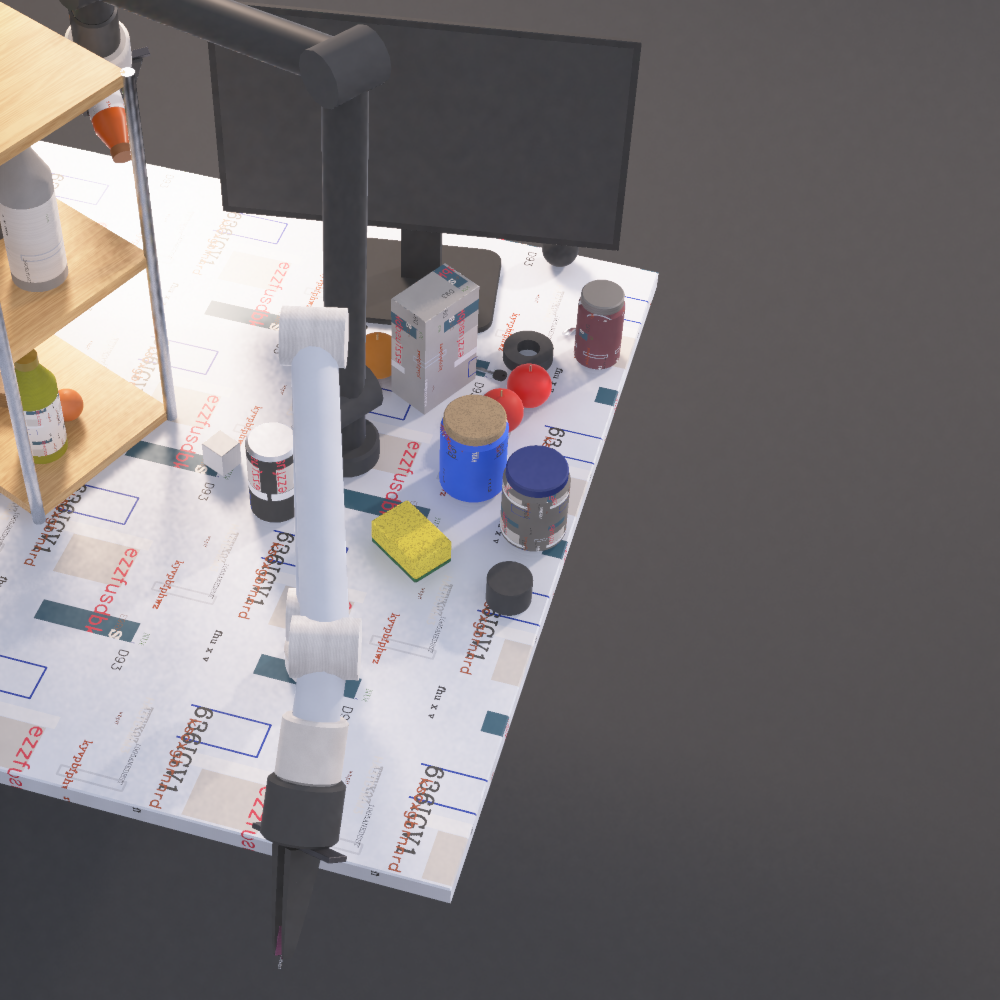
What would you say the width of the jar seen at (x=473, y=448) is in m? 0.08
What would you say the width of the sponge seen at (x=411, y=541) is in m? 0.07
What would you say the width of the cylinder seen at (x=509, y=588) is in m? 0.06
ok so the sponge seen at (x=411, y=541) or the jar seen at (x=473, y=448), which is the big one jar
